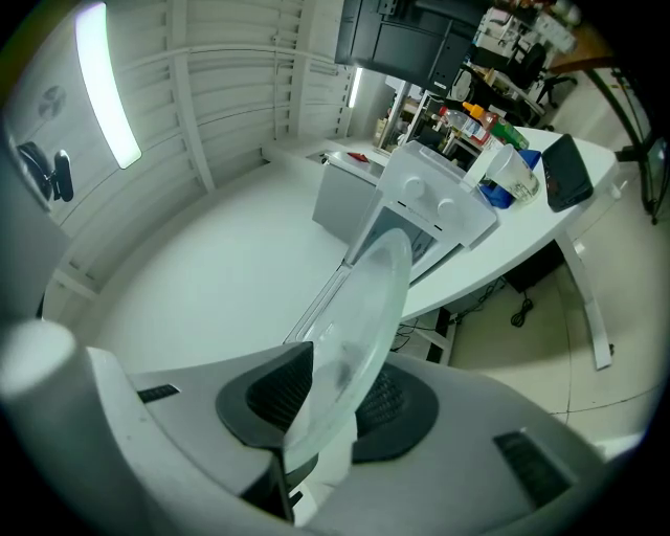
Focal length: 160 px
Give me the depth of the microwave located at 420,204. around 291 millimetres
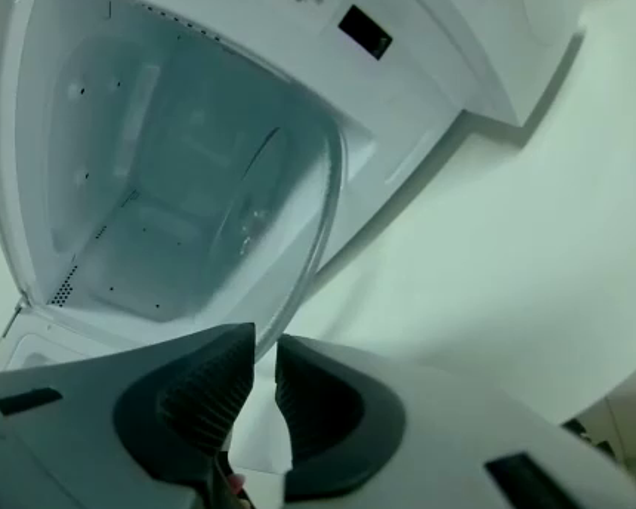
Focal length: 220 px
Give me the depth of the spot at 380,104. around 87 millimetres
